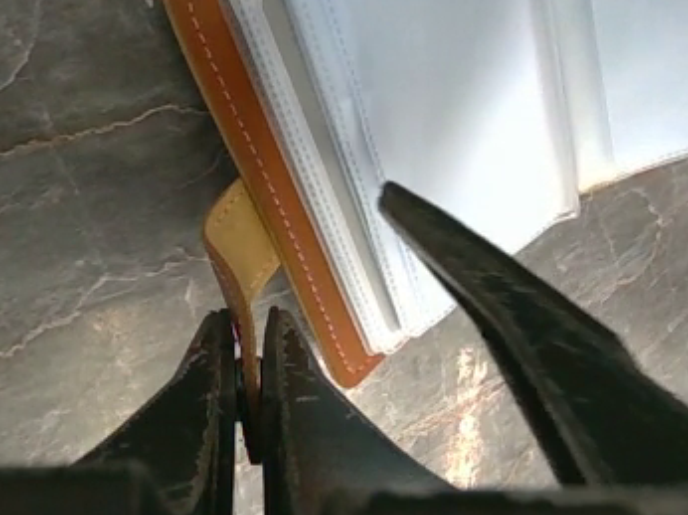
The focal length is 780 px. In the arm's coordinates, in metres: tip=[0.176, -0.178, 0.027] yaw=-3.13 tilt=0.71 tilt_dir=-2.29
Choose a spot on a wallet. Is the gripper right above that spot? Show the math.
Wallet: pixel (510, 14)
Going straight down, the gripper lands at: (205, 295)
Offset right in the picture ≈ 0.066 m
Offset up in the picture ≈ 0.055 m
Picture right, in the arm's axes = (cos(yaw), sin(yaw)) = (cos(-3.13), sin(-3.13)) = (-1.000, -0.012)
Picture up, in the arm's axes = (-sin(yaw), cos(yaw)) = (0.012, -1.000)
Move = offset right × picture right + offset up × picture up = 0.066 × (-1.000, -0.012) + 0.055 × (0.012, -1.000) = (-0.065, -0.056) m
Goal = tip + move = (0.176, -0.178) + (-0.065, -0.056) = (0.111, -0.234) m
Distance to move = √((-0.065)² + (-0.056)²) = 0.086 m
Lined up (within 0.02 m)? 0.086 ≥ 0.02, so no
